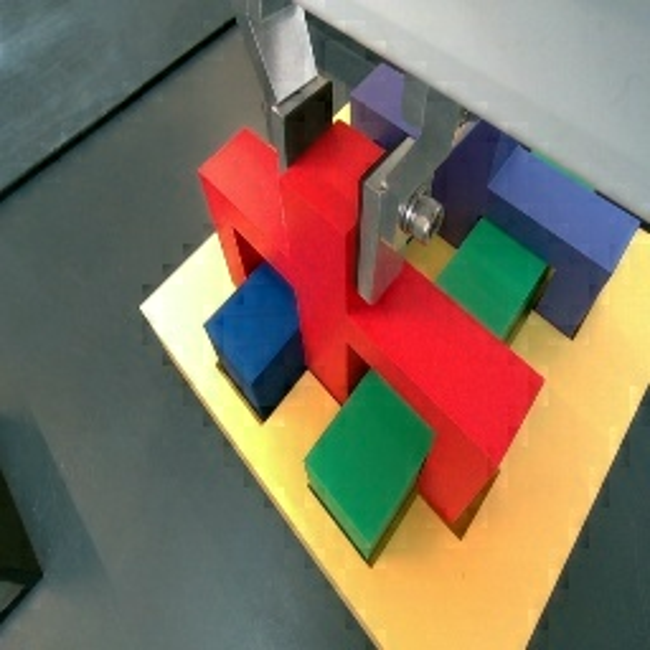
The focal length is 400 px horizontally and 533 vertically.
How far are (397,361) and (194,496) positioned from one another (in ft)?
0.547

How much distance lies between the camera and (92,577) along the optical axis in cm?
23.1

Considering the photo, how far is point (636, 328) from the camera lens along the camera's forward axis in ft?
0.679

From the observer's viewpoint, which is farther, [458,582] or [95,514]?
[95,514]

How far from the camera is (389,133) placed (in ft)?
0.760

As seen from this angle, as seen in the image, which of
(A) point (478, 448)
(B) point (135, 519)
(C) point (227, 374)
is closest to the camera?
(A) point (478, 448)

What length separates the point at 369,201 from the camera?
11.4 centimetres

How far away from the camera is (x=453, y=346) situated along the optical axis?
0.441 ft

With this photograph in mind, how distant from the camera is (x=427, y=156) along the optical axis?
110 millimetres

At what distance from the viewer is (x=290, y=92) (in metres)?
0.128

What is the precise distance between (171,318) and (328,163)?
13.9 centimetres

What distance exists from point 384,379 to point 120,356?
0.722 ft

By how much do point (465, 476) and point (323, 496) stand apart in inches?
2.35

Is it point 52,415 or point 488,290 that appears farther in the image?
point 52,415

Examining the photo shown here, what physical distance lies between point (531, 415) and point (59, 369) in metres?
0.310

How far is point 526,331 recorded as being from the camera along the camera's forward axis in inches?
8.34

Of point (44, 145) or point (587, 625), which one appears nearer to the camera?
point (587, 625)

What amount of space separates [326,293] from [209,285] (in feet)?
0.376

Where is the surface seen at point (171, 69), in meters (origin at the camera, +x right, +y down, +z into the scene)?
(-0.160, -0.209, 0.429)

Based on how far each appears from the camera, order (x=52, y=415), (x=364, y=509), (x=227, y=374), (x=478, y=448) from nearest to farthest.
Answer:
(x=478, y=448) → (x=364, y=509) → (x=227, y=374) → (x=52, y=415)

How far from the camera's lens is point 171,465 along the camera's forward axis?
0.831 ft

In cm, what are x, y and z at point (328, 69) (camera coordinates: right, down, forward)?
(1.1, -19.8, 40.8)

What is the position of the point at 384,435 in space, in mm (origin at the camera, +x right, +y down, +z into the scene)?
(26, 33, 155)
